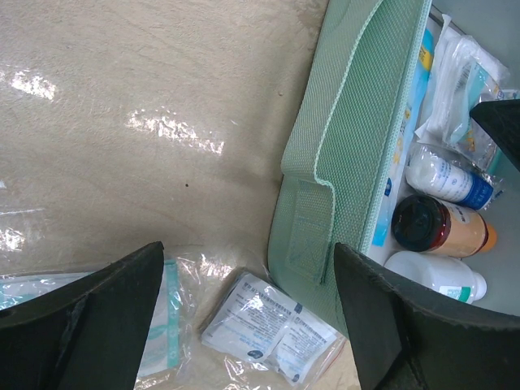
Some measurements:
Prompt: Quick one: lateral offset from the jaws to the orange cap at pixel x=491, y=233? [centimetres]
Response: Right by 20.7 cm.

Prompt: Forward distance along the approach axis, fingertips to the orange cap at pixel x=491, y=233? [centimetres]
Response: 7.7 cm.

